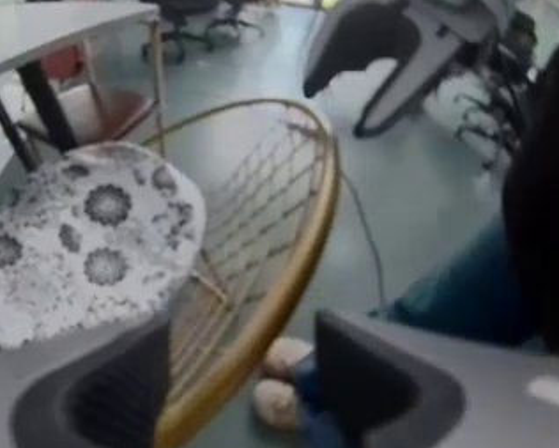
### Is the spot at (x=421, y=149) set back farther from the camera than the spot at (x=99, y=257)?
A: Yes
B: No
A

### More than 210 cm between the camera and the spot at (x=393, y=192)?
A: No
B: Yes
A

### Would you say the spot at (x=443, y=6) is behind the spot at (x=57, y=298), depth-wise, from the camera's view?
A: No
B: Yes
A

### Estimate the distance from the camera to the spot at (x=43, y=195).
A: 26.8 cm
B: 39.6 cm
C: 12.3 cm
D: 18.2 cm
B

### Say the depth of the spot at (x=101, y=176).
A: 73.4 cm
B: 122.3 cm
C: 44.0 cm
C

